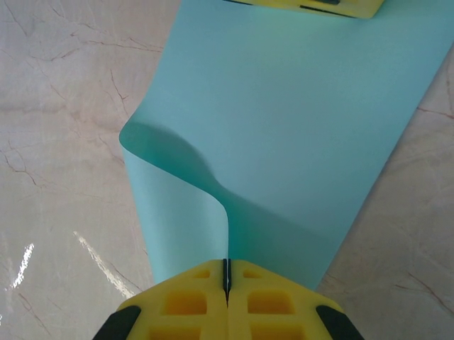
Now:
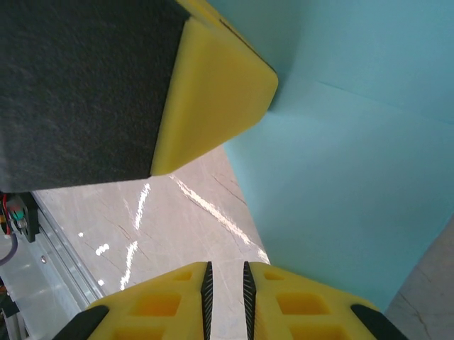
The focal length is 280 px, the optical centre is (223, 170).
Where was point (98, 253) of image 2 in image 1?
out of view
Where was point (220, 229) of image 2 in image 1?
hidden
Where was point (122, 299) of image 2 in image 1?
on the gripper
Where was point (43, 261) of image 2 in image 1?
out of view
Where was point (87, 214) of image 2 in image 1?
out of view
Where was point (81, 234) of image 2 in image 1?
out of view
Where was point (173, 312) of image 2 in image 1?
on the gripper
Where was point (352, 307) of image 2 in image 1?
on the gripper
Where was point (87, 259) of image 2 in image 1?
out of view
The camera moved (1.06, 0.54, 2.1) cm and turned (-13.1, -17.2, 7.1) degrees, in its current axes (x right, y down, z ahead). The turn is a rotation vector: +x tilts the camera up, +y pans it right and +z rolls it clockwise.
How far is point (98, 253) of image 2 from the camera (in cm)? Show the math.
Same point in image 1: out of view, so can't triangulate
Estimated depth ~ 21.9 cm
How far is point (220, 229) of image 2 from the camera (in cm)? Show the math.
Same point in image 1: hidden, so can't triangulate
Estimated depth ~ 11.5 cm
